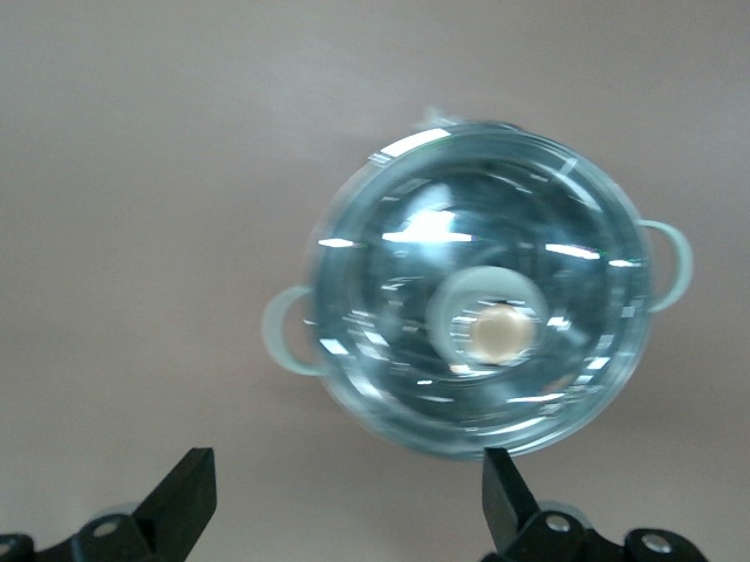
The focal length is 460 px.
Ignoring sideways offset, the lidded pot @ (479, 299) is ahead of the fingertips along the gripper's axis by 130 mm.
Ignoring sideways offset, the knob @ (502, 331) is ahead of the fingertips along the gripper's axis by 127 mm.
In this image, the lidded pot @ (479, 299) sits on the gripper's right.
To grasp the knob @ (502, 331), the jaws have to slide right.
